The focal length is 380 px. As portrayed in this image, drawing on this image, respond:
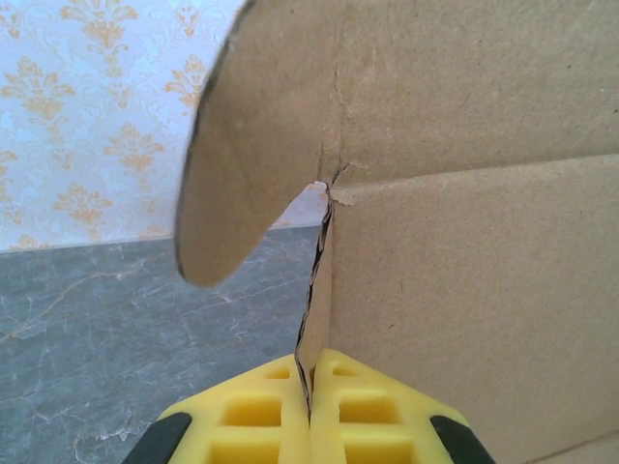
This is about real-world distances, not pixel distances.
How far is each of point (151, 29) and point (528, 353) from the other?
1.197ft

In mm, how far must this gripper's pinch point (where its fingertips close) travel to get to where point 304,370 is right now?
15

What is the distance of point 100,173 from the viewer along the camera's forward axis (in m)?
0.40

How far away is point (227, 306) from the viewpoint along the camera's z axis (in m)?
0.36

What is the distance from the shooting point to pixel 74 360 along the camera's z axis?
12.26 inches

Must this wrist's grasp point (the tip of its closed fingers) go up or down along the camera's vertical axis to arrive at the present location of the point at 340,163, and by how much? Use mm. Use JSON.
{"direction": "up", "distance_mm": 50}

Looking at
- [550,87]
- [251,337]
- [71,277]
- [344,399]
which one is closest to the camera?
[344,399]

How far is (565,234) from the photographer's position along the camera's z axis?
0.11 meters

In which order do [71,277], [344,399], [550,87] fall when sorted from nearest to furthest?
[344,399] → [550,87] → [71,277]

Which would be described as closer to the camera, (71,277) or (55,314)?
(55,314)

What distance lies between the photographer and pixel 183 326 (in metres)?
0.34

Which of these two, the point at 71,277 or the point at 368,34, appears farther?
the point at 71,277

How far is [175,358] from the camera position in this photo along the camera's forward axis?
0.32m

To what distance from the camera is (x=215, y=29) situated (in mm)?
339

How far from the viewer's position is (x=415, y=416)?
0.208ft

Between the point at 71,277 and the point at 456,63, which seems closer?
the point at 456,63

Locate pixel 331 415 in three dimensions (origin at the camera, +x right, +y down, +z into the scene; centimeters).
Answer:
(0.4, 3.1, 6.4)

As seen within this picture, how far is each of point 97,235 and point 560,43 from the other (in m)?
0.47

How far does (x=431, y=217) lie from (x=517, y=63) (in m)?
0.04

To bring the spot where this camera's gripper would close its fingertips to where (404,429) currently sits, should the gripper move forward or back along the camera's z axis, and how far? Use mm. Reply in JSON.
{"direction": "back", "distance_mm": 34}

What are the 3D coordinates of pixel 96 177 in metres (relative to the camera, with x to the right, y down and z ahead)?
(-0.222, -0.059, 0.403)

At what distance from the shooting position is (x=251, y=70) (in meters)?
0.06

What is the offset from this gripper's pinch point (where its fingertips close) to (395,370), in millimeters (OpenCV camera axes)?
(26, 7, 22)

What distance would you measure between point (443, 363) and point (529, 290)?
0.04 metres

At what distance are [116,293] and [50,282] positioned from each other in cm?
7.1

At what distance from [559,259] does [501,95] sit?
0.197 feet

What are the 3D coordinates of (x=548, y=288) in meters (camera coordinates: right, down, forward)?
(0.079, 0.018, 0.122)
